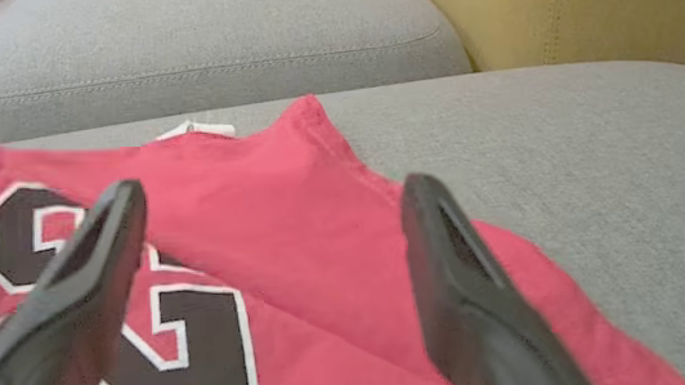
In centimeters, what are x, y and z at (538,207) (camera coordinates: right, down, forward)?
(8.6, 0.6, 29.6)

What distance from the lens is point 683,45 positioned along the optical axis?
0.58 meters

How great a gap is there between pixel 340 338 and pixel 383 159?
0.15 m

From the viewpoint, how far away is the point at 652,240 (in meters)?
0.28

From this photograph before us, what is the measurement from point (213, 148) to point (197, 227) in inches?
2.90

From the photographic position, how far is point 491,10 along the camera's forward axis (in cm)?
63.2

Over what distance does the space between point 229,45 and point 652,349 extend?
46.8 centimetres

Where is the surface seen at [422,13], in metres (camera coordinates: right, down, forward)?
(0.082, -0.184, 0.656)

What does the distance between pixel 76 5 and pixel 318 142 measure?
50.1cm

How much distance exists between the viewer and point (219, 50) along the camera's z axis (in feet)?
1.95

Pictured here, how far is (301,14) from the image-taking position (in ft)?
2.08

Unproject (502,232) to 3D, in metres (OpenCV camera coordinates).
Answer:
(0.062, 0.015, 0.260)

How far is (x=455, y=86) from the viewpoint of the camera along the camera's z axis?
432mm

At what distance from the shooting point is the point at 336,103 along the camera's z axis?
16.20 inches

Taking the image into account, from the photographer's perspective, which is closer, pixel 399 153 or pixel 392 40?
pixel 399 153

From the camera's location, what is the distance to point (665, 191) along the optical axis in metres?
0.31

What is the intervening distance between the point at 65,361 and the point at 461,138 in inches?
11.98

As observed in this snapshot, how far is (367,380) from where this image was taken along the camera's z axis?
194mm

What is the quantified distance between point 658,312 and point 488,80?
0.777ft
